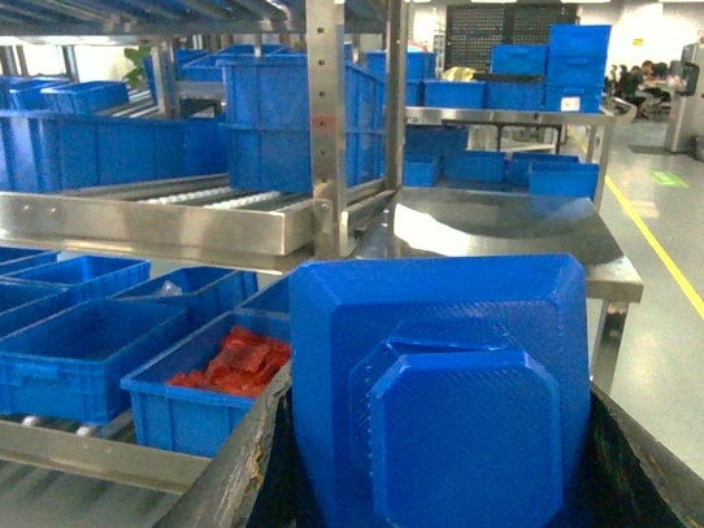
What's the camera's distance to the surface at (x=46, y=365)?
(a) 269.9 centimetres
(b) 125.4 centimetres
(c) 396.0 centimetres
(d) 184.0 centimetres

(b) 125.4 centimetres

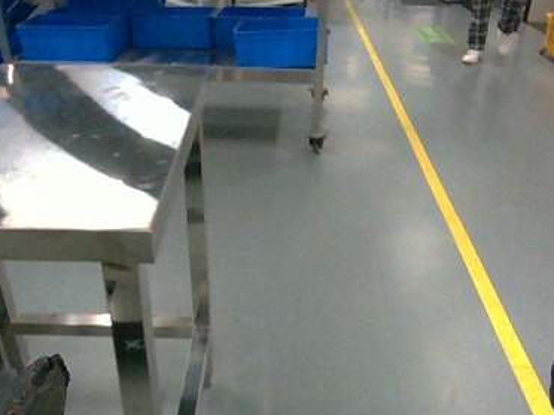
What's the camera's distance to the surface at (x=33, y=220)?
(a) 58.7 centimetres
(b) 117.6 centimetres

(a) 58.7 centimetres

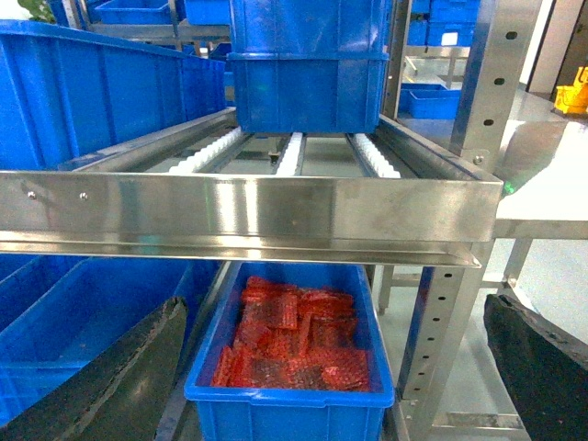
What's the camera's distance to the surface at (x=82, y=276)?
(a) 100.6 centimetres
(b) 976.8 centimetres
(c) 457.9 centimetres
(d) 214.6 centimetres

(a) 100.6 centimetres

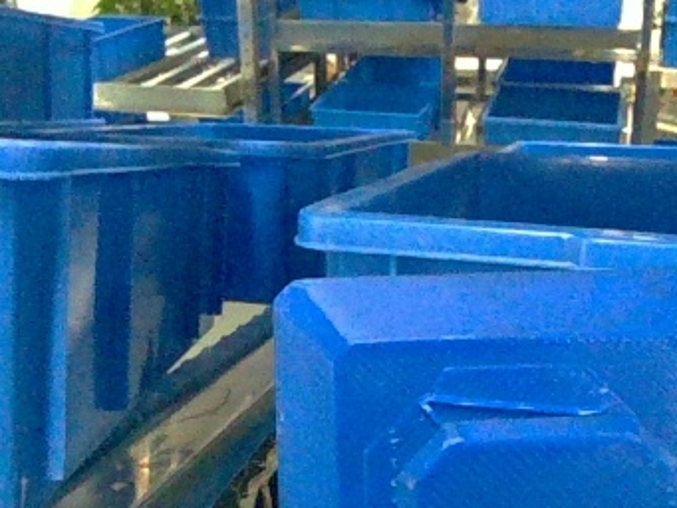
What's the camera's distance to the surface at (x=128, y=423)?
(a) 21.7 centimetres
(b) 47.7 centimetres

(b) 47.7 centimetres

